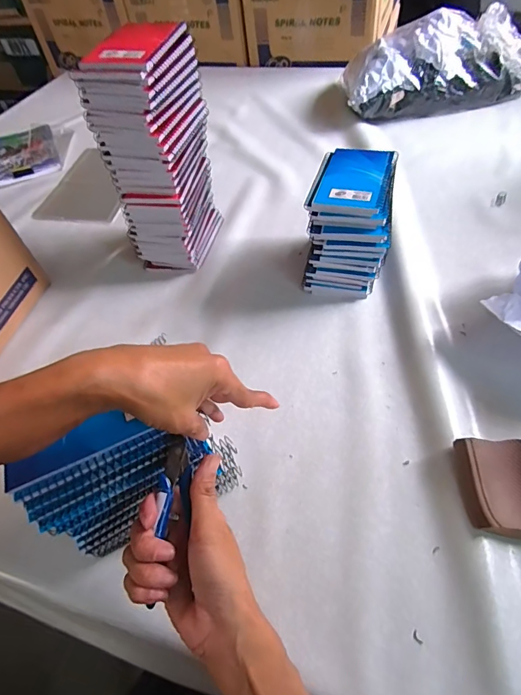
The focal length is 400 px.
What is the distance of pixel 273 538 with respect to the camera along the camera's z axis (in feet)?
1.293

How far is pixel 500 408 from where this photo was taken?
0.448 m

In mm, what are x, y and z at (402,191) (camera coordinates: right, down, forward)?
(255, -281, 717)

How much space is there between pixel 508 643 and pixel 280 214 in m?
0.655

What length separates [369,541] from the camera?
14.96 inches

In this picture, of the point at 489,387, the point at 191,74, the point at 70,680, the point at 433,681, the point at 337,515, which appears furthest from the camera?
the point at 70,680

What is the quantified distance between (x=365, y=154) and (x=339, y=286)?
0.591 ft

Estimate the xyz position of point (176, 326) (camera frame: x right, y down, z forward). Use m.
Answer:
(-0.123, -0.031, 0.590)

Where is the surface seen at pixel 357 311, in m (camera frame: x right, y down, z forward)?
(0.138, -0.051, 0.565)

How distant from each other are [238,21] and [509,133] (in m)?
0.771

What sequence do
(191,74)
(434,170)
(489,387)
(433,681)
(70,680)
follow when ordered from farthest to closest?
(70,680)
(434,170)
(191,74)
(489,387)
(433,681)

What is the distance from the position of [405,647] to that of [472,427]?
0.223 m

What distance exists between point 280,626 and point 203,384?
0.791ft

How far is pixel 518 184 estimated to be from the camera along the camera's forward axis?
0.710m

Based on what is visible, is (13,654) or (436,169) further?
(13,654)

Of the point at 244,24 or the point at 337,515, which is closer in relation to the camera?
the point at 337,515

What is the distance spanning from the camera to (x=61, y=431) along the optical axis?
0.805 feet

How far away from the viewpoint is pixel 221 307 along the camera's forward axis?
23.56 inches

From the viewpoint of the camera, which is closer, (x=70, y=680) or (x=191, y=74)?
(x=191, y=74)

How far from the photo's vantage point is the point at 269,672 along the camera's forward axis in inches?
10.29

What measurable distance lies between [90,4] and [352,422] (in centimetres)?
144.4

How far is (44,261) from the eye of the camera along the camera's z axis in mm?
697

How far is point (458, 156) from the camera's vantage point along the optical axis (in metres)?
0.786
